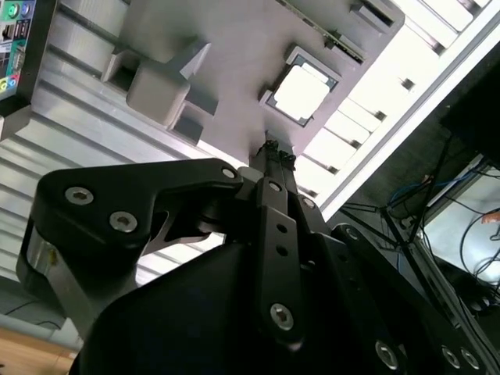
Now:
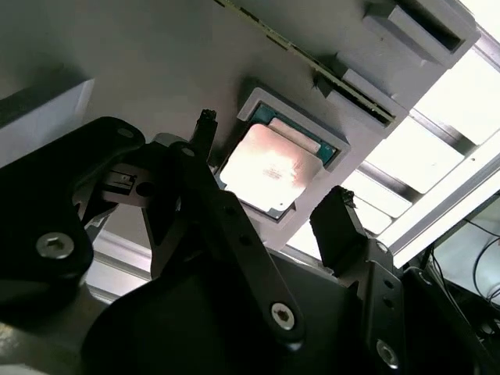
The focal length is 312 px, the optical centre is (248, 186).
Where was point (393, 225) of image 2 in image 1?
[371, 137]
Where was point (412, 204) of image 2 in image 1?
[381, 122]
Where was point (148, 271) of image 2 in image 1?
hidden
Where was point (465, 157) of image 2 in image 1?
[408, 91]
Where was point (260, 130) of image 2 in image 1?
[297, 70]
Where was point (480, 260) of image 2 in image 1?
[466, 237]
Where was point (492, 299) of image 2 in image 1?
[478, 275]
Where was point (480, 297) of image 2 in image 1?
[468, 273]
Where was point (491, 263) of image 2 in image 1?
[476, 240]
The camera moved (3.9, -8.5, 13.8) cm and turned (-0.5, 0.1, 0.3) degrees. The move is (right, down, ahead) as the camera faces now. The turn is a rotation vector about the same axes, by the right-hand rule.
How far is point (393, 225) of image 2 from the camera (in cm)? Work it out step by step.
Same point in image 1: (371, 137)
Lens distortion: small
Corrected for the turn = (371, 137) rotated by (0.5, -0.1, -0.3) degrees = (370, 134)
Shift in y = 134 - 225 = -91 px
Pixels from centre = 134 - 186 = -52 px
Depth = (focal length * move down - pixels from centre * move ahead) / shift = (312 * (-8.5) - (-52) * 13.8) / (-91) = (-2652 - (-717.6)) / (-91) = -1934.4 / (-91) = 21.3 cm
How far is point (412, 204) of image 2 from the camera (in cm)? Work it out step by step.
Same point in image 1: (381, 122)
Lens distortion: small
Corrected for the turn = (381, 122) rotated by (0.5, -0.1, -0.3) degrees = (380, 119)
Shift in y = 119 - 204 = -85 px
Pixels from centre = 119 - 186 = -67 px
Depth = (focal length * move down - pixels from centre * move ahead) / shift = (312 * (-8.5) - (-67) * 13.8) / (-85) = (-2652 - (-924.6)) / (-85) = -1727.4 / (-85) = 20.3 cm
